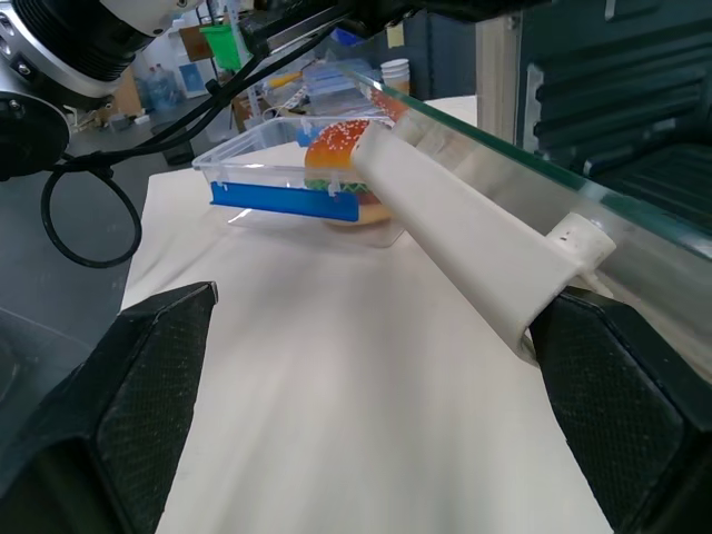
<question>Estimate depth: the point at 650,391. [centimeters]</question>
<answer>6.1 cm</answer>
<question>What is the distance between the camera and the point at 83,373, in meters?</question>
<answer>0.063 m</answer>
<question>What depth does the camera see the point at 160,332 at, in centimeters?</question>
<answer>7.3 cm</answer>
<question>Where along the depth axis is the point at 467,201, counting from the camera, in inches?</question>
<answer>4.2 in</answer>
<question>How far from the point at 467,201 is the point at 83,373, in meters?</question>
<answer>0.086 m</answer>
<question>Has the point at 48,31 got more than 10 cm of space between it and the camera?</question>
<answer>yes</answer>
